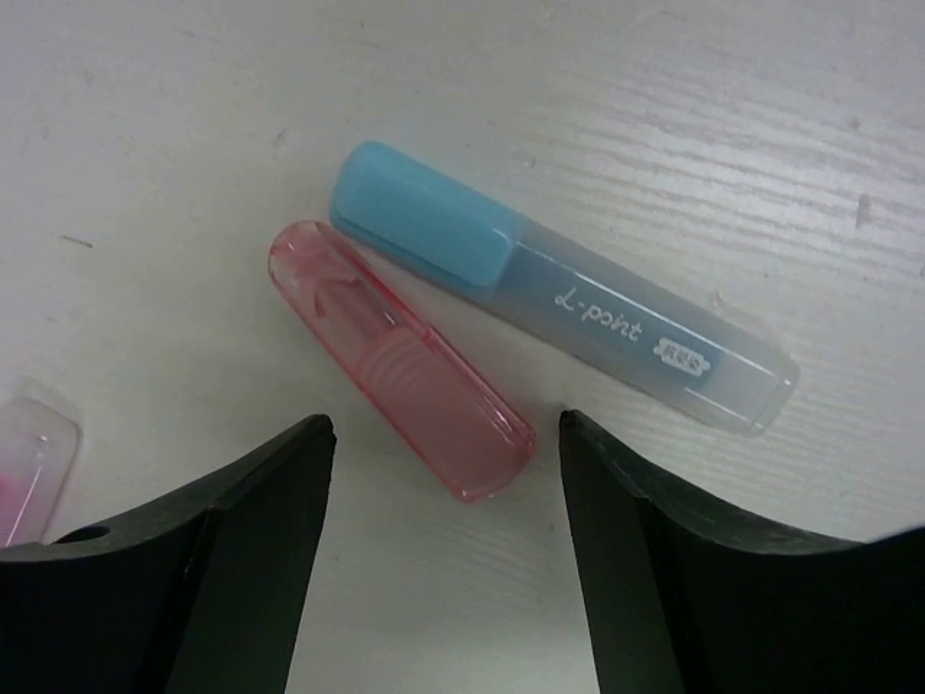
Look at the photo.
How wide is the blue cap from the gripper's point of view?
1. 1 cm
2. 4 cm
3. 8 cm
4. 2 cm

4

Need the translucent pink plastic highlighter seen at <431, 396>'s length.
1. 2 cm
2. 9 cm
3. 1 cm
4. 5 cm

2

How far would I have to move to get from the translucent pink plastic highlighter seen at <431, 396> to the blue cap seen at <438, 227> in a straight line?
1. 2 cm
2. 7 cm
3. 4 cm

3

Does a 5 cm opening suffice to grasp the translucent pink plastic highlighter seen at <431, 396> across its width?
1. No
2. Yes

2

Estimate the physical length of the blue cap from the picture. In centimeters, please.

4 cm.

